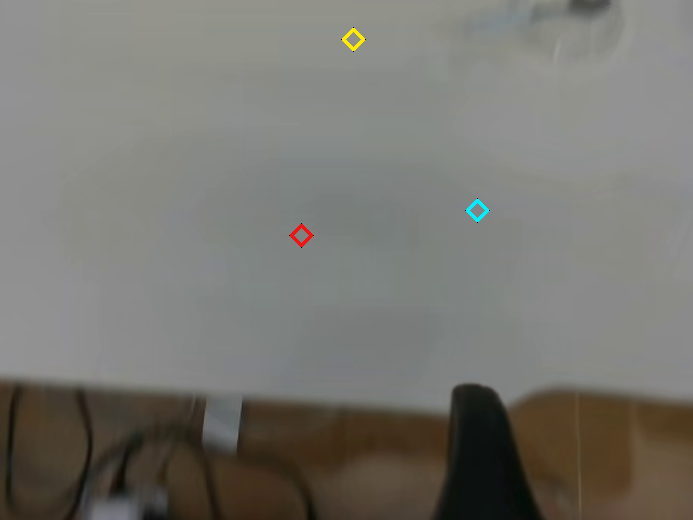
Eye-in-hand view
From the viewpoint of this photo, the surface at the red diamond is 48.8cm away.
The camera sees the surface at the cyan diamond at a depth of 49.6cm.
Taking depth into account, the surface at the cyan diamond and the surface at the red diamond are 12.5cm apart.
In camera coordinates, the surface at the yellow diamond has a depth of 53.8cm.
